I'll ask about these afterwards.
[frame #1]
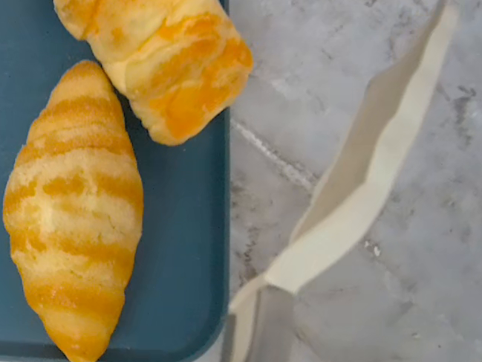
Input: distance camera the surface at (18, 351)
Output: 22.6 cm
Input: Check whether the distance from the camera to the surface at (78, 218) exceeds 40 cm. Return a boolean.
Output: false
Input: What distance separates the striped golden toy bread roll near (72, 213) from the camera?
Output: 21.2 cm
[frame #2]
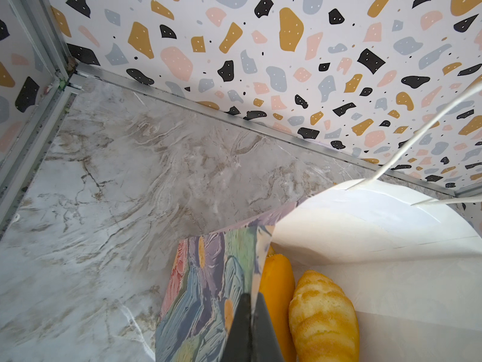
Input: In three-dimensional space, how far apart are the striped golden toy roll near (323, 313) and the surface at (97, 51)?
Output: 51.6 cm
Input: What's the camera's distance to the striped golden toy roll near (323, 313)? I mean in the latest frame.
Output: 17.0 cm
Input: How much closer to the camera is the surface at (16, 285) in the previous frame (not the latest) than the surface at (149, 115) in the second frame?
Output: 16.3 cm
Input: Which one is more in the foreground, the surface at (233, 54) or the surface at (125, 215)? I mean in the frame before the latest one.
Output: the surface at (125, 215)
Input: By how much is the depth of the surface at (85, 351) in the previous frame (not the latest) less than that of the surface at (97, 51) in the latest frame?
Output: 17.7 cm
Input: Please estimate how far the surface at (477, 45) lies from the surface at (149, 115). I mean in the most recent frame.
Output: 57.4 cm
